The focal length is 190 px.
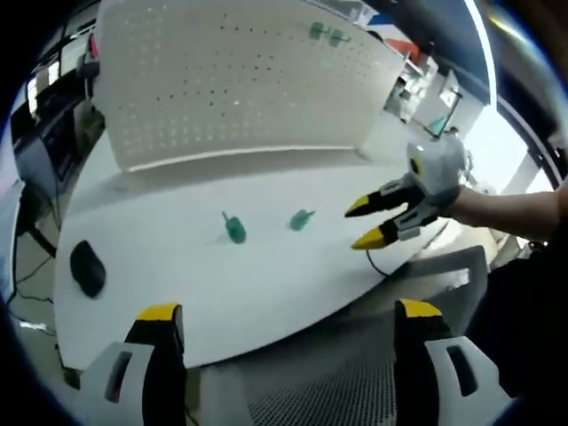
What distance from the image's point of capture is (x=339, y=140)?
1.747ft

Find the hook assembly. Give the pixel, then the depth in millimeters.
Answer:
(234, 230), 280 millimeters

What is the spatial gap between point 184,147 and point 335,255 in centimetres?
36.7

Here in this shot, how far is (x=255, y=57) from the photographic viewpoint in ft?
0.81

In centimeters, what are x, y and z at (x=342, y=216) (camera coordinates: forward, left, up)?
(37.0, -11.1, 0.0)

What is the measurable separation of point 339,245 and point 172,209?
30.0 cm

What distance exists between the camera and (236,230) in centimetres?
28.0

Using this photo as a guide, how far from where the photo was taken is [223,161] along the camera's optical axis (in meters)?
0.39

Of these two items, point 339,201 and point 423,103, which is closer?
point 339,201

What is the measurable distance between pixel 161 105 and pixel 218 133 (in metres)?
0.14

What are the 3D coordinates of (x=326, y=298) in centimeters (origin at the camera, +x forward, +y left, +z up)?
(25.8, -5.8, -12.1)

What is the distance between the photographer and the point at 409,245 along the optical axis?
0.37 meters

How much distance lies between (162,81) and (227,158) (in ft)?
0.75

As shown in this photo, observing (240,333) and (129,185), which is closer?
(240,333)

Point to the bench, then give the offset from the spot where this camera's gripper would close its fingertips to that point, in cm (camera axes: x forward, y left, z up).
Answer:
(266, 284), offset (12.7, 2.6, -4.4)

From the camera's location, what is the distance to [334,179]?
443 millimetres

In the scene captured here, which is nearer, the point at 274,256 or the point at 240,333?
the point at 240,333

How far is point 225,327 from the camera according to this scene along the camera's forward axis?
0.656 ft

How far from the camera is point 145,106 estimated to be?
0.722 ft
